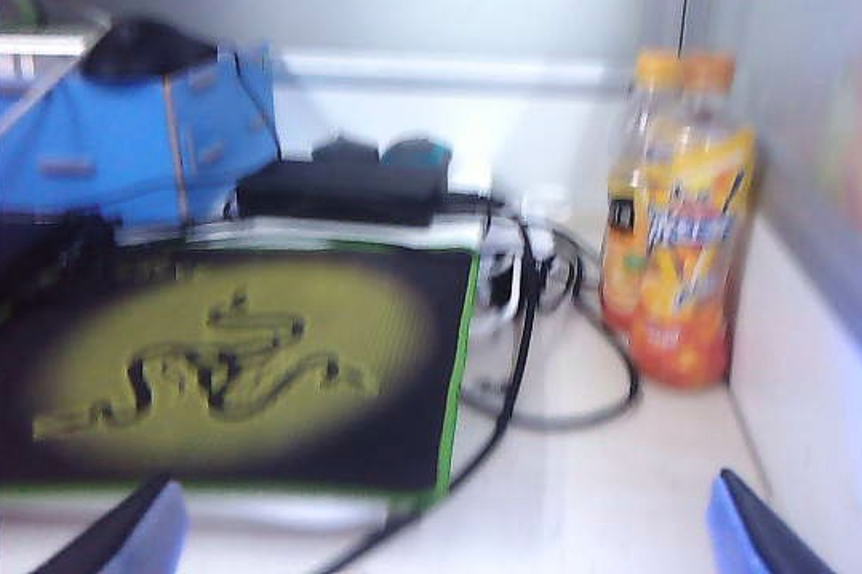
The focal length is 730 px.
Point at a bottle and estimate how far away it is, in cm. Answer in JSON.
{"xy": [699, 189], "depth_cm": 43.4}
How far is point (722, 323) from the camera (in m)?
0.48
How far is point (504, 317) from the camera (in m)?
0.50
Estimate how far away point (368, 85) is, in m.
0.74
